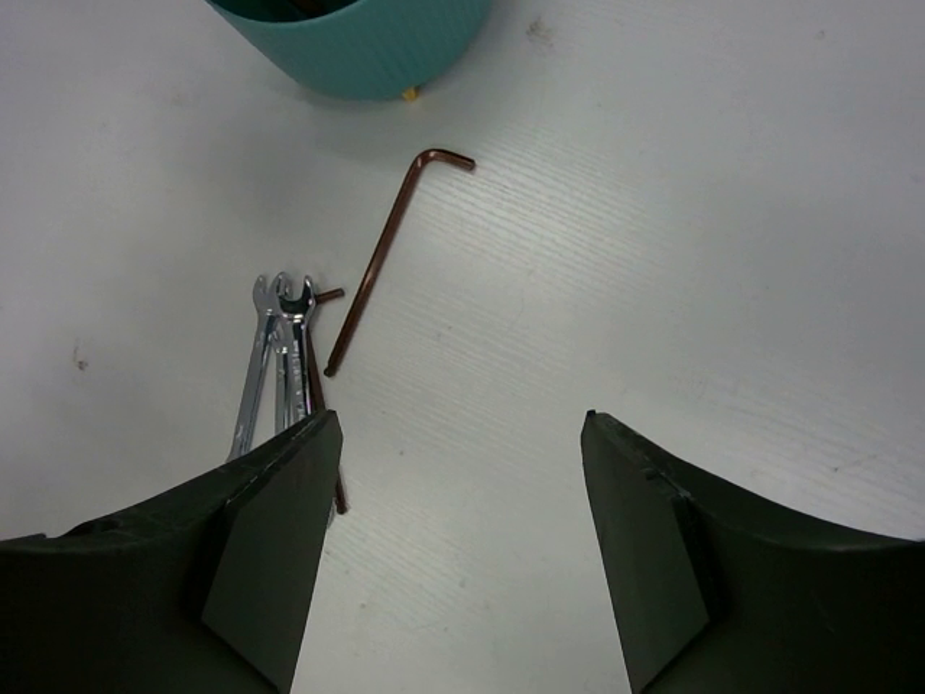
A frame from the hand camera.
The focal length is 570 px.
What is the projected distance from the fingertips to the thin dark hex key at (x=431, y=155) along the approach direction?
210 mm

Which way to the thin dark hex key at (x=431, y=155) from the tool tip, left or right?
left

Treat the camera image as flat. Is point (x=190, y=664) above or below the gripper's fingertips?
below

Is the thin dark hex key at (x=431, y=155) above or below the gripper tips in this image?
above

